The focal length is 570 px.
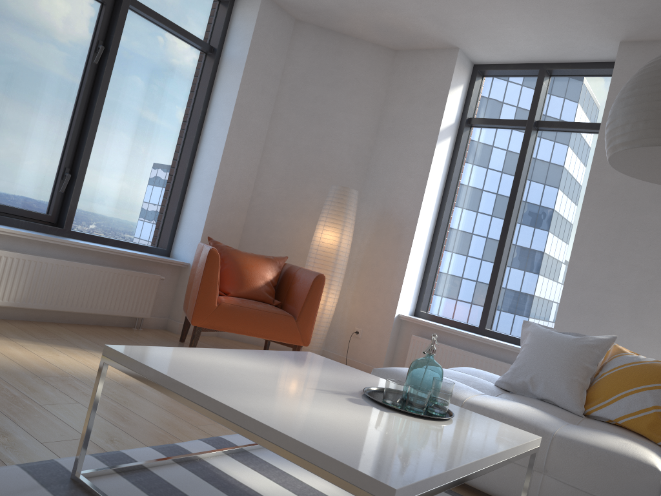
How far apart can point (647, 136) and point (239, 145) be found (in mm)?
3720

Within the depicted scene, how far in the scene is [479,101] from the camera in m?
5.35

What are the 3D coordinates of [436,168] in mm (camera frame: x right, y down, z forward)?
(945, -710, 5095)

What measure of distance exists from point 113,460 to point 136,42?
3.59 meters

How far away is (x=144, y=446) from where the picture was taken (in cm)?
224

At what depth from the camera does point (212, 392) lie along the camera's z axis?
1574 millimetres

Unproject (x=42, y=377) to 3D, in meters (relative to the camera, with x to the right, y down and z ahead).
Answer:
(-1.40, 0.63, 2.79)

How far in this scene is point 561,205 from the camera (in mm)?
4769

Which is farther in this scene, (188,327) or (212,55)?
(212,55)

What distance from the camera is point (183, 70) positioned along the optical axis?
4967 mm

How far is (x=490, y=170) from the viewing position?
17.0 feet

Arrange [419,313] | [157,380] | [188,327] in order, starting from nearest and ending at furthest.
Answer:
[157,380], [188,327], [419,313]

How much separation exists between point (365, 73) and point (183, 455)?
162 inches

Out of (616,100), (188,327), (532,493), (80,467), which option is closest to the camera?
(80,467)

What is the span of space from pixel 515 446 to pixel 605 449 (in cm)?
74

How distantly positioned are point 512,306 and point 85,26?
403 centimetres

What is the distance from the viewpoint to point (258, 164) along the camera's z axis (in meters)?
5.23

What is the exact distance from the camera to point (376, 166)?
5.34 m

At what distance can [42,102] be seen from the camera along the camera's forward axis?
409cm

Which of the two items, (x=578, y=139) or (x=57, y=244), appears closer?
(x=57, y=244)

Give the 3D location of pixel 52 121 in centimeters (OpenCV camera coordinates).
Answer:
(-202, -92, 417)

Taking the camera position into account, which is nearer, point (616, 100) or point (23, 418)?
point (616, 100)

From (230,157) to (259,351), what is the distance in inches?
114
